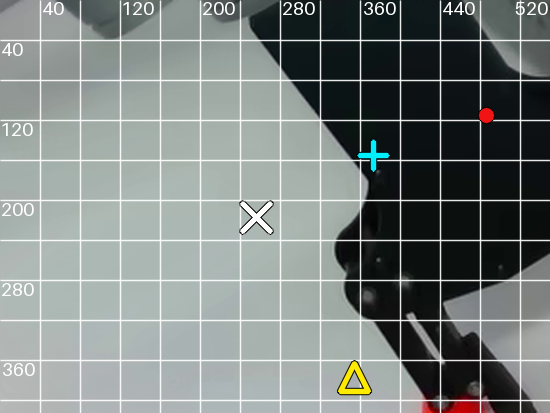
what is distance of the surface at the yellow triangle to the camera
384 mm

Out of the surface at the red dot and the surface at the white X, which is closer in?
The surface at the red dot

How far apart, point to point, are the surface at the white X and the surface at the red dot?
209 mm

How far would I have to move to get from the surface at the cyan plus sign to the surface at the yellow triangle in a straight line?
131 mm

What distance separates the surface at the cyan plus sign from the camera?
272 mm

